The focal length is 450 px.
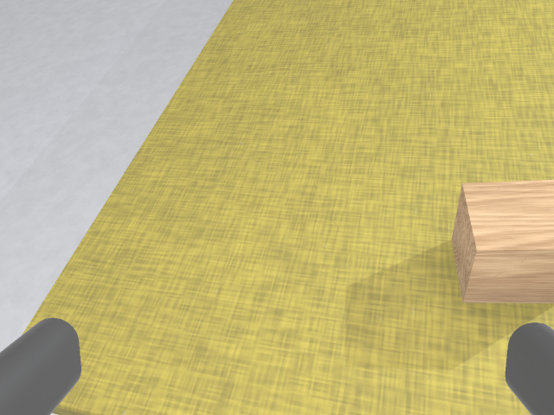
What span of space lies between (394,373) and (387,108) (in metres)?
0.265

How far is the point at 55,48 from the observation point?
7.946ft

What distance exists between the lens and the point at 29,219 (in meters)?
1.568

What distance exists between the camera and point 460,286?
30.9 cm

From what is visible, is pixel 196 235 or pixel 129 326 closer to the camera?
pixel 129 326

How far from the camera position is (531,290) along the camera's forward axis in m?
0.283

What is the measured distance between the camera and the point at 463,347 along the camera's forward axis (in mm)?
283

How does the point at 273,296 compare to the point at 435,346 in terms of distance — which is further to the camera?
the point at 273,296

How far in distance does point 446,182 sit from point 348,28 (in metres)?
0.284

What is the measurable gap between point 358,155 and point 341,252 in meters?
0.109

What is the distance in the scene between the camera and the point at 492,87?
441 millimetres

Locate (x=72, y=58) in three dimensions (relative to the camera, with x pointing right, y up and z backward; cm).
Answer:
(-104.3, 76.2, -231.5)

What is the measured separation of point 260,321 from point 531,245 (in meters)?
0.179

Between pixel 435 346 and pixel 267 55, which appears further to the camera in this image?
pixel 267 55

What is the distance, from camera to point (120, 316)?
0.343 meters

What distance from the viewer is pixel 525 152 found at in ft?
1.244

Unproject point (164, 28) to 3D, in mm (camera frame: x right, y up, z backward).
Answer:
(-583, 936, -2361)

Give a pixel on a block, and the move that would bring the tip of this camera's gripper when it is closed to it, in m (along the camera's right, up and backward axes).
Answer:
(516, 242), offset (0.133, 0.012, -0.158)
